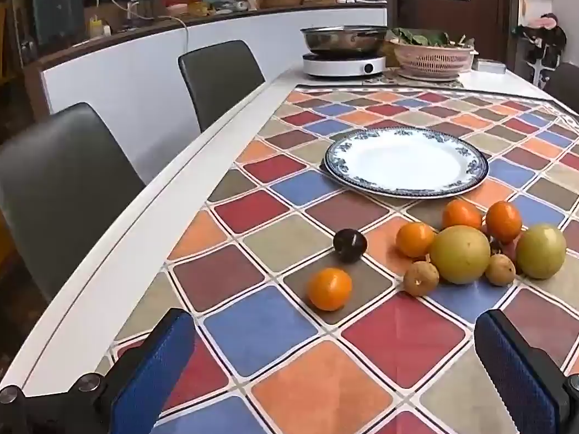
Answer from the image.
[request] Does the small orange fruit seen at <331, 284> have a width larger than 66mm?
[reply] no
[request] Estimate the distance that separates the metal pot seen at <352, 41> and the blue-rimmed white plate seen at <410, 162>. Use millimetres. Digits only.
[reply] 554
